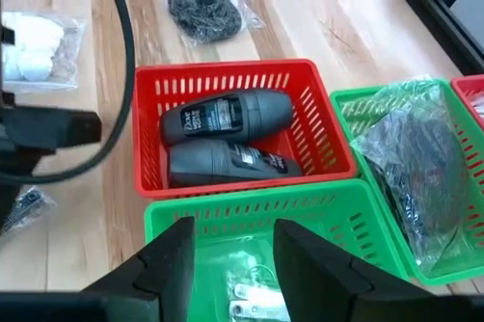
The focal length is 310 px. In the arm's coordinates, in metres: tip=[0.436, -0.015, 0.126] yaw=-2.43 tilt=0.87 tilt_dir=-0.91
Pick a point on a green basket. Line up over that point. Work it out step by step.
Green basket: pixel (332, 206)
Where the gripper would land: (208, 290)
Offset right in the image ≈ 0.091 m
Offset up in the image ≈ 0.056 m
Image right, in the arm's axes = (cos(yaw), sin(yaw)) = (cos(-2.43), sin(-2.43)) = (-0.757, -0.653)
Image up, in the arm's axes = (-sin(yaw), cos(yaw)) = (0.653, -0.757)
Move = offset right × image right + offset up × image up = 0.091 × (-0.757, -0.653) + 0.056 × (0.653, -0.757) = (-0.032, -0.102) m
Target = tip + move = (0.436, -0.015) + (-0.032, -0.102) = (0.404, -0.117) m
Length of the move = √((-0.032)² + (-0.102)²) = 0.107 m
Lined up before moving (within 0.02 m)? 0.107 ≥ 0.02, so no
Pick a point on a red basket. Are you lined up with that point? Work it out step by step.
Red basket: pixel (171, 85)
Where the gripper would land: (208, 290)
Offset right in the image ≈ -0.034 m
Offset up in the image ≈ 0.156 m
Image right, in the arm's axes = (cos(yaw), sin(yaw)) = (cos(-2.43), sin(-2.43)) = (-0.757, -0.653)
Image up, in the arm's axes = (-sin(yaw), cos(yaw)) = (0.653, -0.757)
Move = offset right × image right + offset up × image up = -0.034 × (-0.757, -0.653) + 0.156 × (0.653, -0.757) = (0.128, -0.096) m
Target = tip + move = (0.436, -0.015) + (0.128, -0.096) = (0.564, -0.111) m
Length of the move = √(0.128² + (-0.096)²) = 0.160 m
Lined up (within 0.02 m)? 0.160 ≥ 0.02, so no
